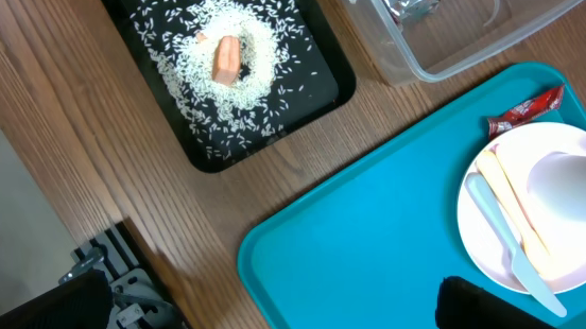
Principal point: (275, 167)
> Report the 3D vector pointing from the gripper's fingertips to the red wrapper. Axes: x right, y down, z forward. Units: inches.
[11.4, -4.0, 10.8]
